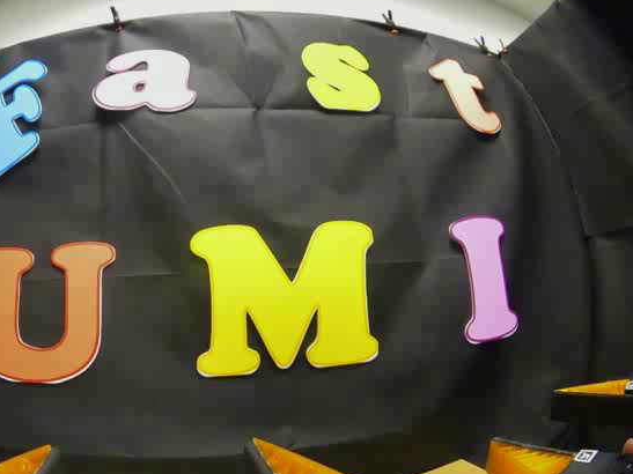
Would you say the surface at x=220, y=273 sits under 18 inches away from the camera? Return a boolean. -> false
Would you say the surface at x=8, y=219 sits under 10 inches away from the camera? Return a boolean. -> false
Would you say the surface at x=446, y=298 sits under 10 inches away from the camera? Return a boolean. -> false
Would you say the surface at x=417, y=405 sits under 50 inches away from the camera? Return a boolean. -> true
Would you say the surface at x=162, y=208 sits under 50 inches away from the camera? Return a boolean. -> true
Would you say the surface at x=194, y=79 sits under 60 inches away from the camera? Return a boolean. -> true
